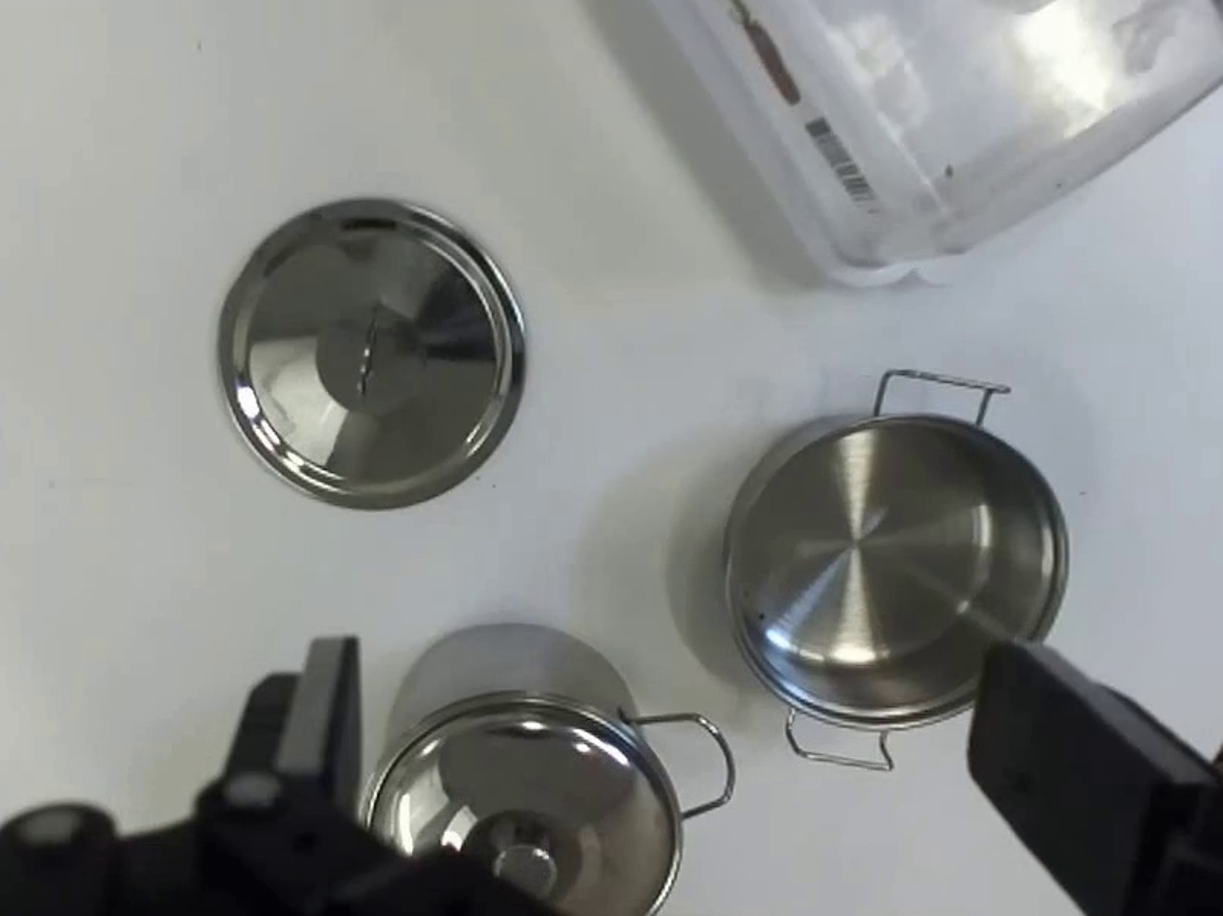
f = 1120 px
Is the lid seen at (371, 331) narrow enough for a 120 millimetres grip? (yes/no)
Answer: Yes.
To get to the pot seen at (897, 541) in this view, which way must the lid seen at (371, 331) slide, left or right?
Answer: Right.
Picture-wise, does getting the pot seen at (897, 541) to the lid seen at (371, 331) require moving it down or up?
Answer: Up.
